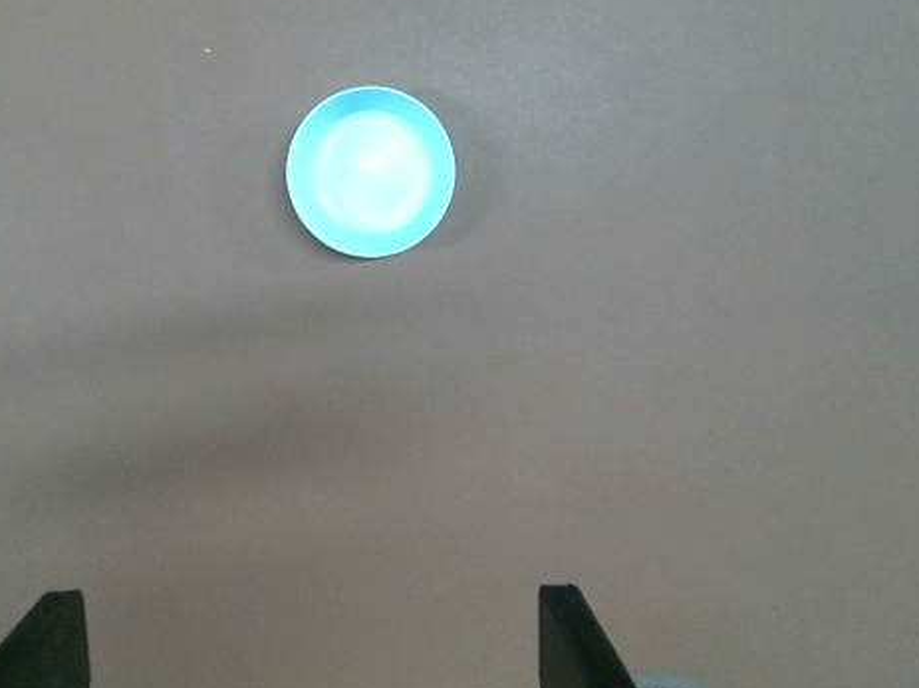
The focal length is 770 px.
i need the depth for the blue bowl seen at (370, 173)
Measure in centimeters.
I'd estimate 58.0 centimetres.
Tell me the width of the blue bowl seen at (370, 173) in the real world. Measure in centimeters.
About 12.3 centimetres across.
